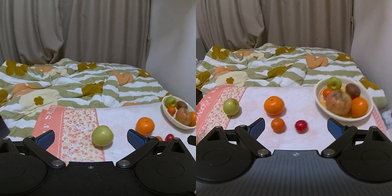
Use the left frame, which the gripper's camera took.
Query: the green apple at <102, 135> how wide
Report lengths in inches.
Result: 2.2 in
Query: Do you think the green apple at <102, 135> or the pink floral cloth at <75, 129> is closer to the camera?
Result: the green apple
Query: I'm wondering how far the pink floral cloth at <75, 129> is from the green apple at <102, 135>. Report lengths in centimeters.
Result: 9.5 cm
